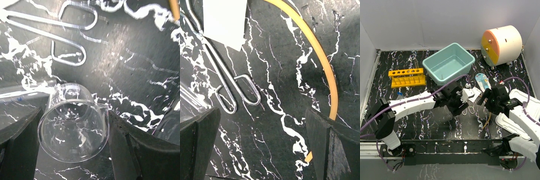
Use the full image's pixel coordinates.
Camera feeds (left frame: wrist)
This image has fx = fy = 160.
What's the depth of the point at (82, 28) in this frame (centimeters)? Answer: 21.0 centimetres
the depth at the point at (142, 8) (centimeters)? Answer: 21.6 centimetres
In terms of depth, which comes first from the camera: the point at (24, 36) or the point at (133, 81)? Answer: the point at (24, 36)
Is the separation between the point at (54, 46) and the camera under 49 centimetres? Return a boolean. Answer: true
